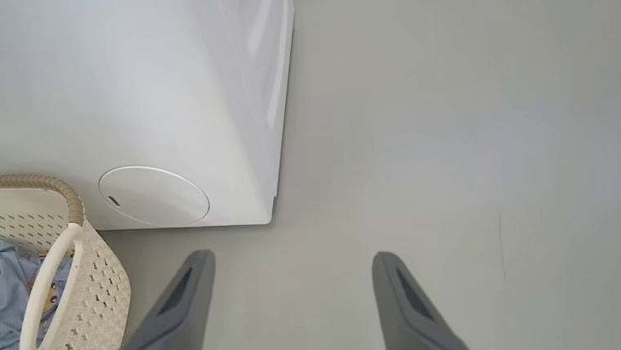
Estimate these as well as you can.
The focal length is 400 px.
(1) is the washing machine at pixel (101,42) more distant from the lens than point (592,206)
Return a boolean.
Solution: False
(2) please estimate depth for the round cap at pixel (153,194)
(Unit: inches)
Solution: That's 15.0 in.
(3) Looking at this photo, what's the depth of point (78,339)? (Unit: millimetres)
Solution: Approximately 295 mm.
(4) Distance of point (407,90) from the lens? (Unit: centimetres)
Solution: Close to 54.6 cm.
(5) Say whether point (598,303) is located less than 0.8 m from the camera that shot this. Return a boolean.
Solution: True
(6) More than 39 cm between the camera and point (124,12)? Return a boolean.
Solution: False
